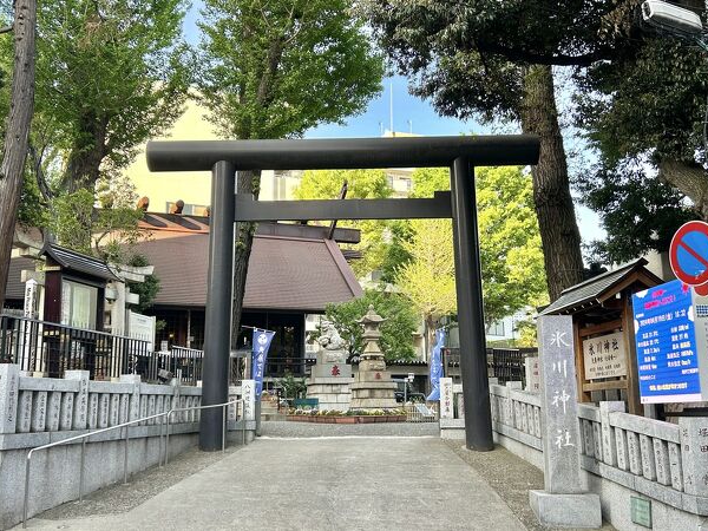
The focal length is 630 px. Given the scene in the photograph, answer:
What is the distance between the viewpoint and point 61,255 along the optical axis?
12.0 meters

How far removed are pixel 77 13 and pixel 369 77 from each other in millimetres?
9021

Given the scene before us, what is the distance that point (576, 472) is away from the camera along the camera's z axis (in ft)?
21.4

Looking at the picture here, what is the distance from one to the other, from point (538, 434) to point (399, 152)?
583 cm

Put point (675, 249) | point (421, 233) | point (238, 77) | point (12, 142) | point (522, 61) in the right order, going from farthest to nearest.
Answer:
point (421, 233)
point (238, 77)
point (522, 61)
point (12, 142)
point (675, 249)

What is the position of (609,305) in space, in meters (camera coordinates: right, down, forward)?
(3.49, 0.54, 8.61)

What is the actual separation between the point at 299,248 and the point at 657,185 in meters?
21.1

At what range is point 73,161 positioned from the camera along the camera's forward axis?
65.1 ft

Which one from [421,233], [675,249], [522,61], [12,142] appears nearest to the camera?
[675,249]

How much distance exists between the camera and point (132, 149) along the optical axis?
847 inches

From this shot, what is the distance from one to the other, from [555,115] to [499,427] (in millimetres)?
6538

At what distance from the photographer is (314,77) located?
18983 millimetres

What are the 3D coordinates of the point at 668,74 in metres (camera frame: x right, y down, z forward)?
(4.56, -2.76, 9.14)

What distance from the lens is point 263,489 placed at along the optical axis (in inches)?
313

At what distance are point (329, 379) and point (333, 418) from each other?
3.80 metres

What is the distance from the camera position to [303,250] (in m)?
32.2

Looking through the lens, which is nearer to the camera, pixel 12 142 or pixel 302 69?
pixel 12 142

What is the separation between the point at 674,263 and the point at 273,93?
14.7 m

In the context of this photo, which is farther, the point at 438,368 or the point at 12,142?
the point at 438,368

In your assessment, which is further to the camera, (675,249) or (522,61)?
(522,61)

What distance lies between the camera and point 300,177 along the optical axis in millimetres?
48393

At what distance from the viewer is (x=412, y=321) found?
27.6 m

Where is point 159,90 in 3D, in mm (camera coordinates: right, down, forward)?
(-6341, -5726, 20791)
